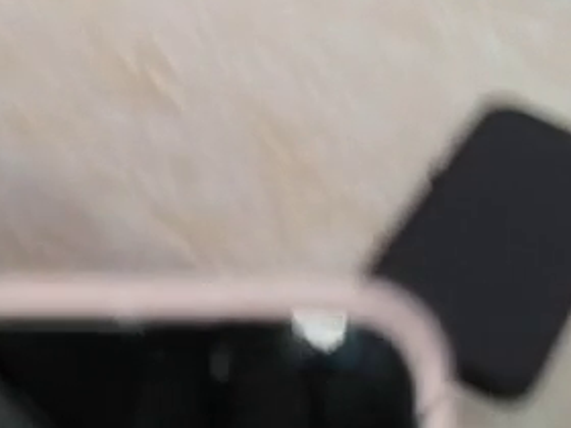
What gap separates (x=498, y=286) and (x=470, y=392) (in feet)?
0.145

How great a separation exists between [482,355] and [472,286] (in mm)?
32

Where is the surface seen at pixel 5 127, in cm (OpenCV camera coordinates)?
(-12.1, -3.8, 43.8)

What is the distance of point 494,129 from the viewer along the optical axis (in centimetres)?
45.6

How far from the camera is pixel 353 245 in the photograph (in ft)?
1.358

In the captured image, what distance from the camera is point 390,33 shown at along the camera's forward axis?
514 millimetres

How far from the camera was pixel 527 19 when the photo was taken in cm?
53.7

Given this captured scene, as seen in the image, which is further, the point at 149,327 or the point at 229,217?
the point at 229,217

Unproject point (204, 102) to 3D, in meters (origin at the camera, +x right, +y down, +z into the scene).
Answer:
(-0.036, -0.050, 0.463)

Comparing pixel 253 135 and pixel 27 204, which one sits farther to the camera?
pixel 253 135

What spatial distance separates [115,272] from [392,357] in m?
0.265

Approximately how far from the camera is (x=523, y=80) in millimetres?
500

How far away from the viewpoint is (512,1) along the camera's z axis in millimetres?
547

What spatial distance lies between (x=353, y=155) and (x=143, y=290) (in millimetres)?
321

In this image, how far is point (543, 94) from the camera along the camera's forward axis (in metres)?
0.495

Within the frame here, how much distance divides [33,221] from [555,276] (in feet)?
0.672

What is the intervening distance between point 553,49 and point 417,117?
0.099m

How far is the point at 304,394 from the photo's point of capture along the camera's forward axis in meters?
0.137

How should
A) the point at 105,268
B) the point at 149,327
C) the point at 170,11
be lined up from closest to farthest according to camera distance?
the point at 149,327, the point at 105,268, the point at 170,11

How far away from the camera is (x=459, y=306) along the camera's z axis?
38.3 centimetres

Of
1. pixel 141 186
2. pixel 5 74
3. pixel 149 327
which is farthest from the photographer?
pixel 5 74

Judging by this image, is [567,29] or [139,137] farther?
[567,29]

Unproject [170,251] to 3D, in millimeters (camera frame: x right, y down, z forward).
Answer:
(-45, 15, 401)
